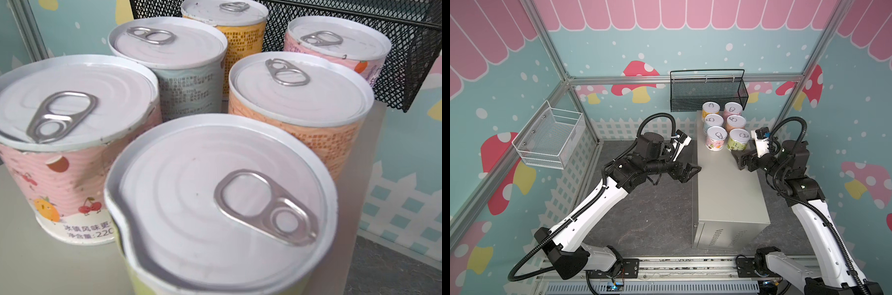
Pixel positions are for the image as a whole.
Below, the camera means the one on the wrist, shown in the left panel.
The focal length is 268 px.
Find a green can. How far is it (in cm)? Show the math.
Location: (218, 228)
Endpoints: (128, 270), (337, 203)
Size in the image = √((337 − 128)² + (270 − 203)²) = 219 px
Physical size ≈ 6.4 cm
Distance = focal length × physical size ÷ size in the image = 268 × 6.4 ÷ 219 = 7.8 cm
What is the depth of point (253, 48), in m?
0.224
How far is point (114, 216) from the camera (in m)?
0.079
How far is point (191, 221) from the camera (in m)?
0.080
